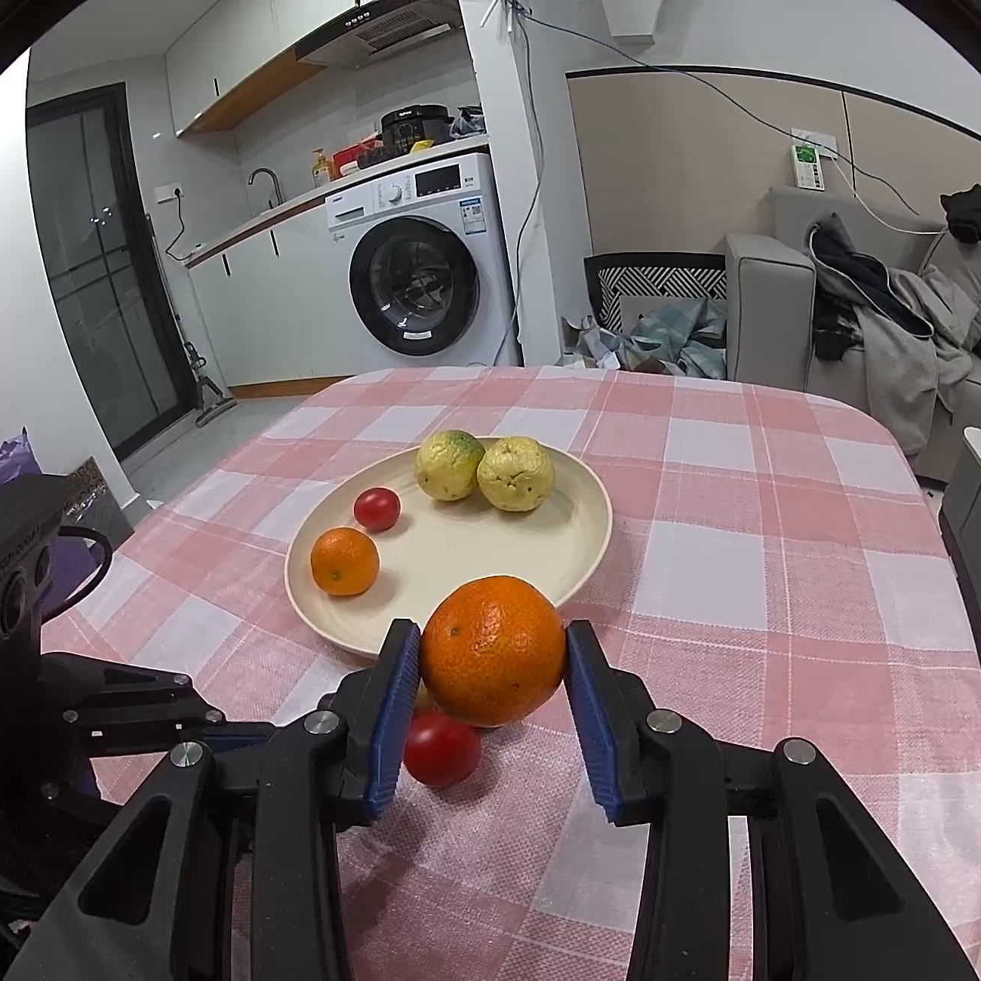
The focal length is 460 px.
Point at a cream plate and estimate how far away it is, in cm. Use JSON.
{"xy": [567, 529], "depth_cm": 28.5}
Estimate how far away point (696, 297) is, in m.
1.874
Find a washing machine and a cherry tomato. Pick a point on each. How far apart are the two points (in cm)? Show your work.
Washing machine: pixel (424, 272), depth ≈ 161.1 cm
Cherry tomato: pixel (376, 508), depth ≈ 30.5 cm
Difference across the image ≈ 98.1 cm
Depth difference = 161.1 - 30.5 = 130.6 cm
Straight-line distance = √(difference across the image² + depth difference²) = √(98.1² + 130.6²) = 163.3 cm
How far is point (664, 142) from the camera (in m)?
1.490
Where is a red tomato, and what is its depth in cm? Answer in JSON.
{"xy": [441, 749], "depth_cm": 15.9}
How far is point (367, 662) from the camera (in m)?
0.231
